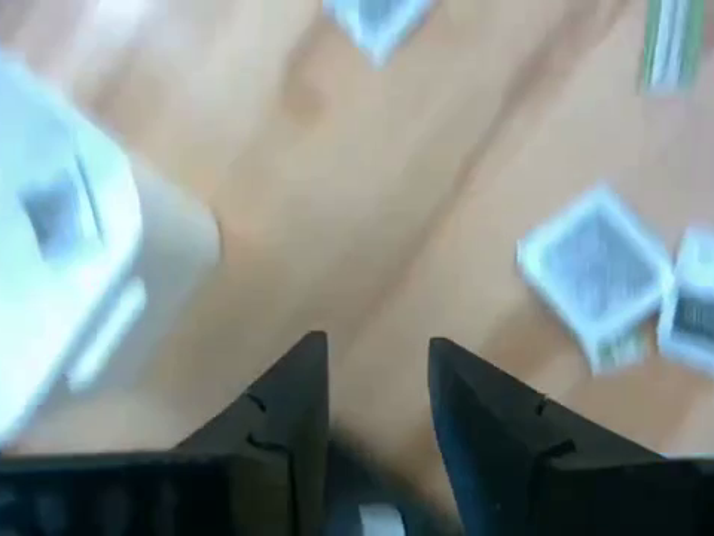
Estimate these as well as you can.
Operator: Could a small rightward step, from the camera's view, help line the gripper up with the packet located at 54,216?
Robot: no
Operator: Which way does the packet located at 54,216 travel if it's shoved inward, toward the photo's middle, left or right?
Robot: right
